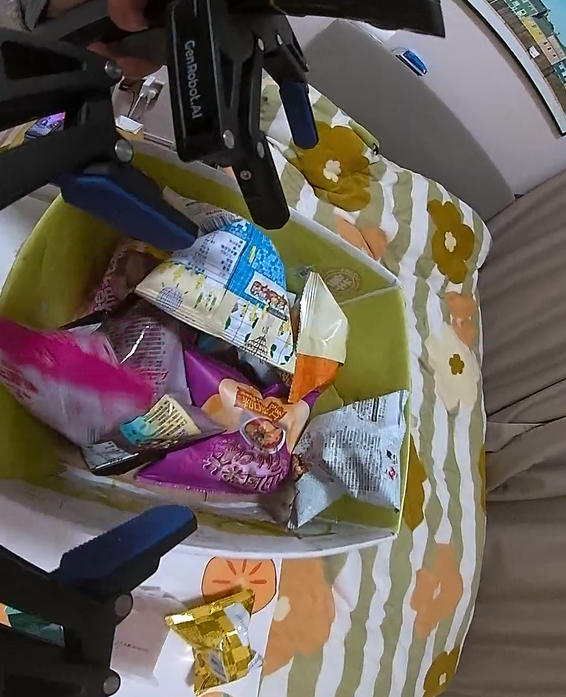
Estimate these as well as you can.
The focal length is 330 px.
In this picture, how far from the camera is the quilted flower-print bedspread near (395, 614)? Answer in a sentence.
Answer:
In this image, the depth of the quilted flower-print bedspread near (395, 614) is roughly 52.3 centimetres.
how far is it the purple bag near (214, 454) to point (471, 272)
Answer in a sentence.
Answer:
Going straight from the purple bag near (214, 454) to point (471, 272) covers 115.2 centimetres.
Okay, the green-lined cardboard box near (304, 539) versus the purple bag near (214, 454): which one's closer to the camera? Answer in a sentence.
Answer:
The green-lined cardboard box near (304, 539) and the purple bag near (214, 454) differ in depth, and the closer of them is the green-lined cardboard box.
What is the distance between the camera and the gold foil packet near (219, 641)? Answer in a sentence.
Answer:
The gold foil packet near (219, 641) is at a depth of 17.4 centimetres.
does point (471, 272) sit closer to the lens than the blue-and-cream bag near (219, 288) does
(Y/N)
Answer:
N
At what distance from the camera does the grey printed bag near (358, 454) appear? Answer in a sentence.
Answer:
Relative to the camera, the grey printed bag near (358, 454) sits at a depth of 21.6 centimetres.
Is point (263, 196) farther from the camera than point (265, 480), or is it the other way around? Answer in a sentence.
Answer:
In this photo, of point (263, 196) and point (265, 480), the more distant one is point (265, 480).
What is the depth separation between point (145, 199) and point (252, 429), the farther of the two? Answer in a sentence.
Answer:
From the viewpoint, point (252, 429) is farther than point (145, 199) by approximately 14.7 centimetres.
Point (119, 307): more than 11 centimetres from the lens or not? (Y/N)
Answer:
Y
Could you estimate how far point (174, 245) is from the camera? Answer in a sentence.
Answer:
The camera is separated from point (174, 245) by 10.7 centimetres.
